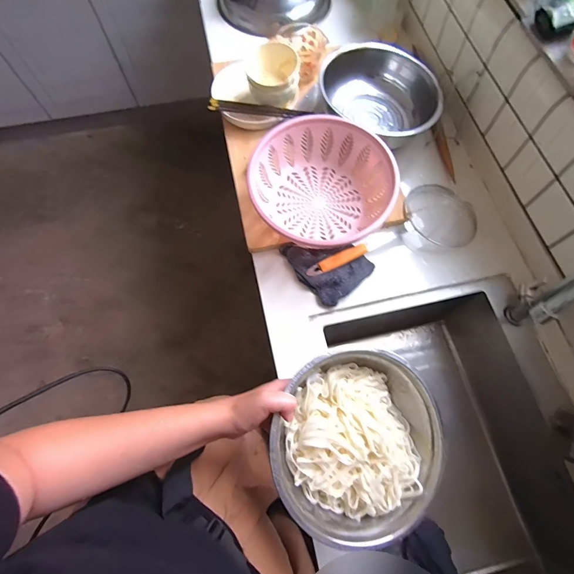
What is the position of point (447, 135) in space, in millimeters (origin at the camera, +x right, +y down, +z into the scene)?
(404, -380, 838)

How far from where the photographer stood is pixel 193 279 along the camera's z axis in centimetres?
163.4

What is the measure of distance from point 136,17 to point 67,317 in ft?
4.431

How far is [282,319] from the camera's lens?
26.73 inches

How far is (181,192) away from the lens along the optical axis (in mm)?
1722

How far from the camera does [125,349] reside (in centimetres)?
149.3

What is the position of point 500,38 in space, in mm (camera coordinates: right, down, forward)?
(433, -503, 674)

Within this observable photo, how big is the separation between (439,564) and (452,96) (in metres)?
1.029

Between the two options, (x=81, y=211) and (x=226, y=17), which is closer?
(x=226, y=17)

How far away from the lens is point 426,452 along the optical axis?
1.424 ft

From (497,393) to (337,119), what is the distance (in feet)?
2.541

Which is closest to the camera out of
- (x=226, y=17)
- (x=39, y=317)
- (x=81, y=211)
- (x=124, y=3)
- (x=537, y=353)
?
(x=537, y=353)

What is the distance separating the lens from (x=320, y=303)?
68.7 cm

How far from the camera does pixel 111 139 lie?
186.2cm

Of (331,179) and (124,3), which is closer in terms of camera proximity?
(331,179)

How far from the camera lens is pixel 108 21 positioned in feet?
4.617

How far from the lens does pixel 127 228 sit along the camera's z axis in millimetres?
1706

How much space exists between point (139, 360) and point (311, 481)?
4.291ft

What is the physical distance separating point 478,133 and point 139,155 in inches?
64.53

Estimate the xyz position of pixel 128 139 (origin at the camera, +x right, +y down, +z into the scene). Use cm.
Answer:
(-87.3, -80.8, 183.1)

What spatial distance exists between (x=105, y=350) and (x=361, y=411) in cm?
139.8

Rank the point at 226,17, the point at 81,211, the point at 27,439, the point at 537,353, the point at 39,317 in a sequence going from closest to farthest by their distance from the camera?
the point at 27,439
the point at 537,353
the point at 226,17
the point at 39,317
the point at 81,211

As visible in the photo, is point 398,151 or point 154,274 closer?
point 398,151
